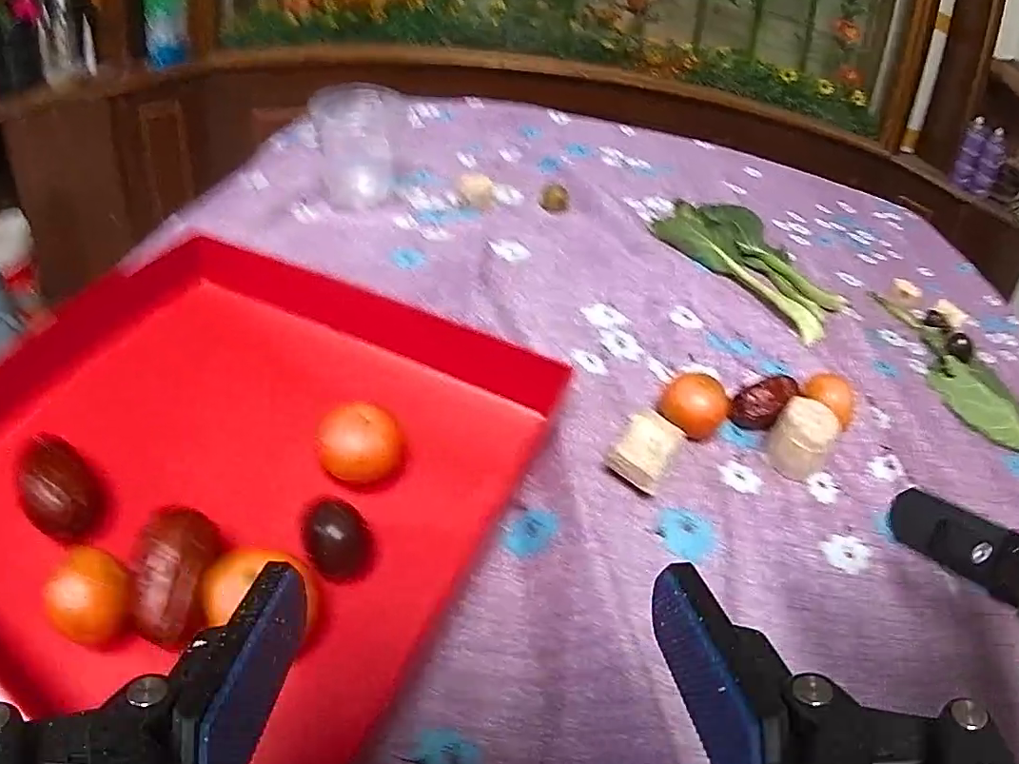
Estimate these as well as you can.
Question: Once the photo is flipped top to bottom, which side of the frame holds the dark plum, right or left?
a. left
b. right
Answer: a.

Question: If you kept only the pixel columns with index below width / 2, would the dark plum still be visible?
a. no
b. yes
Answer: b.

